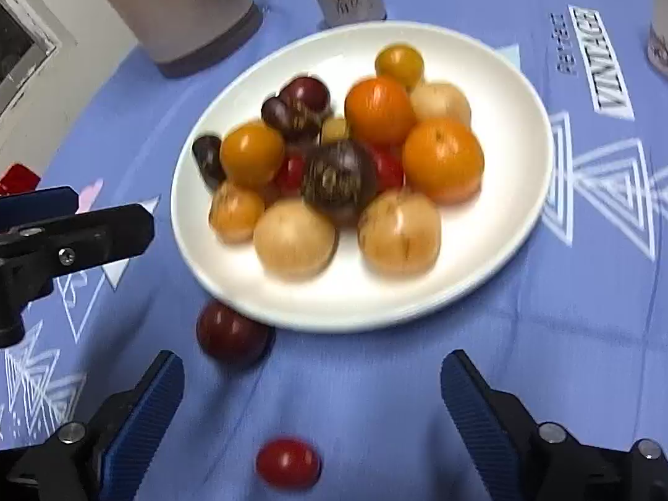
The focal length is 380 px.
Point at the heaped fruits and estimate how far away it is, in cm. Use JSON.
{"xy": [355, 159], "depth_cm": 18.4}
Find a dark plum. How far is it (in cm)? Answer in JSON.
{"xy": [232, 333], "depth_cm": 19.5}
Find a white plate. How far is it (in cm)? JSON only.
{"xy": [515, 221], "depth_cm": 17.3}
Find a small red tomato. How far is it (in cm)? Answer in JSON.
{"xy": [288, 463], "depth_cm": 16.5}
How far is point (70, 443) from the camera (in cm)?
6.6
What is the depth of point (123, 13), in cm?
33.8
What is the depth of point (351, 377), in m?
0.20
